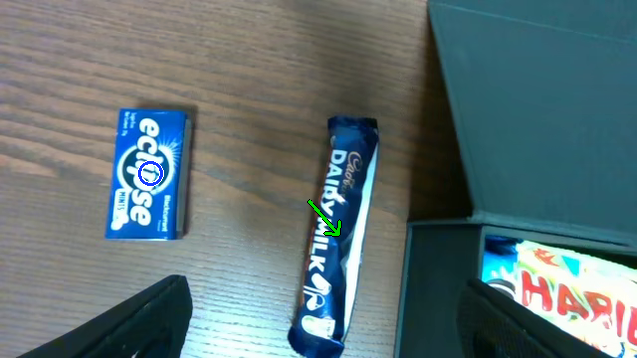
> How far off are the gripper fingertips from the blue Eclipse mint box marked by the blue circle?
Estimated at 137 mm.
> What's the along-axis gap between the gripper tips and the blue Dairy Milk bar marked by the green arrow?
85 mm more.
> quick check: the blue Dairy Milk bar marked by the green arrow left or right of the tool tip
Right!
